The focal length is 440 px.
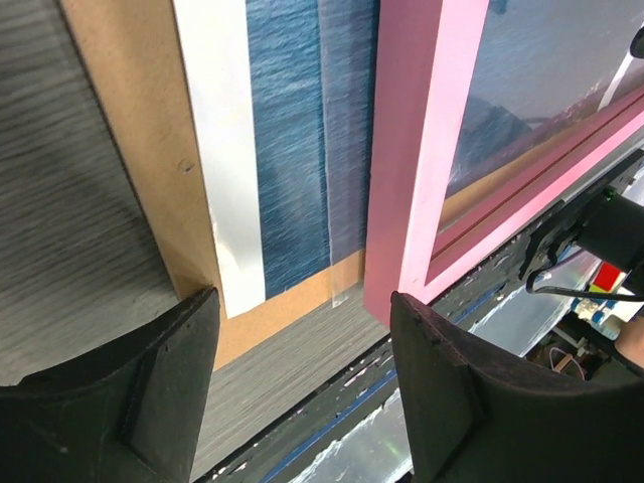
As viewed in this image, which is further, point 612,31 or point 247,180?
point 612,31

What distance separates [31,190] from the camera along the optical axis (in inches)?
3.69

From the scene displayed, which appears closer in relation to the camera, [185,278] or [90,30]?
[90,30]

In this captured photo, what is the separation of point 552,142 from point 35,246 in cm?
28.2

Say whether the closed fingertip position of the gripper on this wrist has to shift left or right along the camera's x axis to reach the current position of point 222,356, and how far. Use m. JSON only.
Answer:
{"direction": "left", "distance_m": 0.034}

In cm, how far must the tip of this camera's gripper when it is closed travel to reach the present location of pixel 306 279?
3.5

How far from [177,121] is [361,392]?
0.283 m

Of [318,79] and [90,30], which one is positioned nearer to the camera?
[90,30]

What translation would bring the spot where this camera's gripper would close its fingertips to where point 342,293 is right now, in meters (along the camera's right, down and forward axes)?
(0.017, 0.006, 0.064)

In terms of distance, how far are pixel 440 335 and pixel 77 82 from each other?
0.094 m

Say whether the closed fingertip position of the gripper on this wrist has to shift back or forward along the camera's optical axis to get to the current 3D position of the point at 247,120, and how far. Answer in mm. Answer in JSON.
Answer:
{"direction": "back", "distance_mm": 33}

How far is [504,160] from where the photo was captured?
9.65 inches

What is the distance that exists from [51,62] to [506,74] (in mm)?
180

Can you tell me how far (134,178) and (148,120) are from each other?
0.015 meters

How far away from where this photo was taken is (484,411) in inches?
2.68

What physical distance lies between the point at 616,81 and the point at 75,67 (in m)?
0.325

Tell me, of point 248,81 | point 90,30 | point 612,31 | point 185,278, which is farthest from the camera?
point 612,31

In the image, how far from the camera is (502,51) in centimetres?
18.1

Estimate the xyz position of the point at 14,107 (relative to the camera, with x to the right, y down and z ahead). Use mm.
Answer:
(-60, -26, 83)

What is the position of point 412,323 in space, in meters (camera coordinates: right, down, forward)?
(0.023, 0.021, 0.113)

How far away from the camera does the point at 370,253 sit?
19.0 cm

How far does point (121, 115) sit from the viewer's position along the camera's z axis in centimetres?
9.5

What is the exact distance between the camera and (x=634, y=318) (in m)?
1.346

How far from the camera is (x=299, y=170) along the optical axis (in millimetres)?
142

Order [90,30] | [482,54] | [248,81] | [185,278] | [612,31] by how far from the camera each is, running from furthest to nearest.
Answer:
[612,31] → [482,54] → [185,278] → [248,81] → [90,30]

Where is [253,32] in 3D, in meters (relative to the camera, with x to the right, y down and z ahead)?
(-0.016, -0.050, 0.103)

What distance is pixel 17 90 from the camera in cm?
8.1
